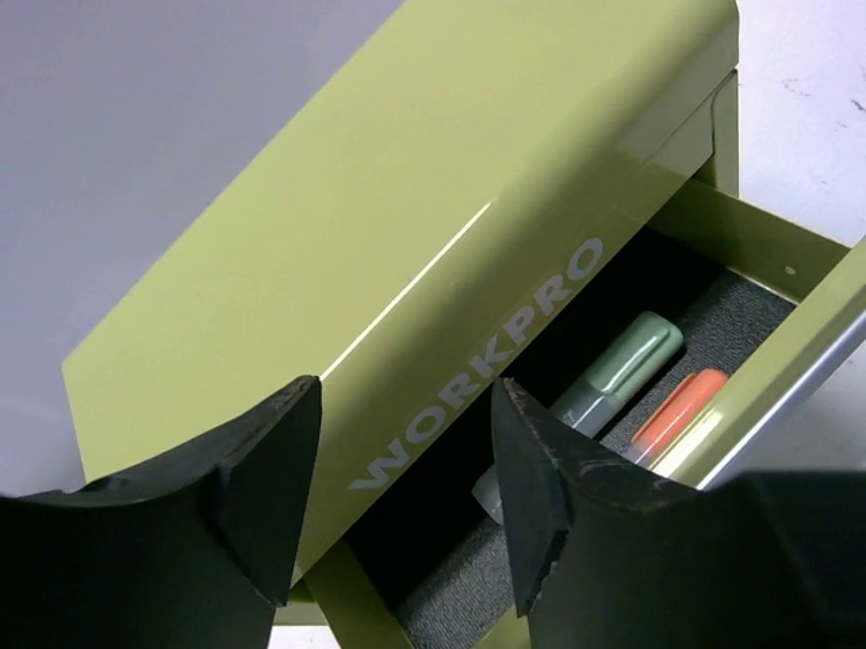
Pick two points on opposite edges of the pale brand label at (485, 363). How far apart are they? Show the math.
Real size ≈ 12.8 cm
Endpoints: (365, 488), (603, 242)
Size in the image = sqrt((603 - 365)^2 + (488 - 242)^2) = 342 px
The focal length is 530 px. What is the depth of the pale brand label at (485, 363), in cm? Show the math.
Distance = focal length * real size / size in the image = 530 * 12.8 / 342 = 19.8 cm
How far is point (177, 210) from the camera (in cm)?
46.0
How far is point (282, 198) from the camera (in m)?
0.222
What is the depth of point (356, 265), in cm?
18.4
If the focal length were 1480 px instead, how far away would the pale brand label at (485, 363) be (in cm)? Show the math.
Distance = focal length * real size / size in the image = 1480 * 12.8 / 342 = 55.4 cm
